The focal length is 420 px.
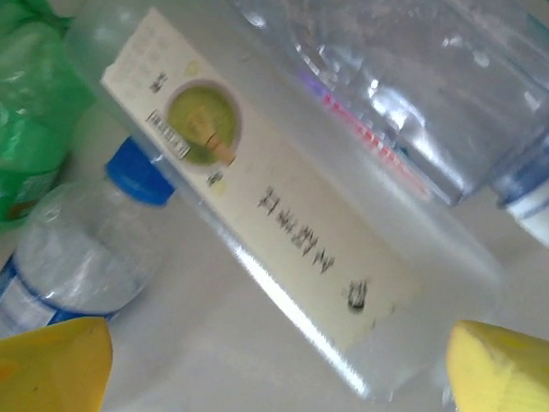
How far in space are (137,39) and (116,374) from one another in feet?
0.600

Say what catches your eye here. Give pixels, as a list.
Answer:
- clear cream-labelled bottle (276,210)

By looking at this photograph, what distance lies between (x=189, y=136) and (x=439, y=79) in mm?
77

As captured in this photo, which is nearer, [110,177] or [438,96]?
[438,96]

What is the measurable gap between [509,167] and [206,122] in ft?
0.292

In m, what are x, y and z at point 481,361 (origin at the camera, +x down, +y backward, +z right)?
(0.029, -0.081, 0.040)

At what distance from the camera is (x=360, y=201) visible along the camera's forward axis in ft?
0.404

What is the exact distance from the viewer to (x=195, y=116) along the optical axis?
0.134 m

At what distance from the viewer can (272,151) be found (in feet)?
0.413

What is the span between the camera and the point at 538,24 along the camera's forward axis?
115 mm

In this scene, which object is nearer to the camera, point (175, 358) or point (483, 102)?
point (483, 102)

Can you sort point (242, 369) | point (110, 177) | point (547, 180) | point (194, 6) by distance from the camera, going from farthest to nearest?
point (242, 369) > point (110, 177) > point (194, 6) > point (547, 180)

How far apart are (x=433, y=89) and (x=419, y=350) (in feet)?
0.237

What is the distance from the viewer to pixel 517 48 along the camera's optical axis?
0.113 metres

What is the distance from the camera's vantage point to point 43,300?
17.5 centimetres

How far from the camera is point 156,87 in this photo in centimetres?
13.9

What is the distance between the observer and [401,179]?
0.125 m

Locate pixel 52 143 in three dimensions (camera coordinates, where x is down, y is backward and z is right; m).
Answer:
(-0.030, -0.199, -0.107)
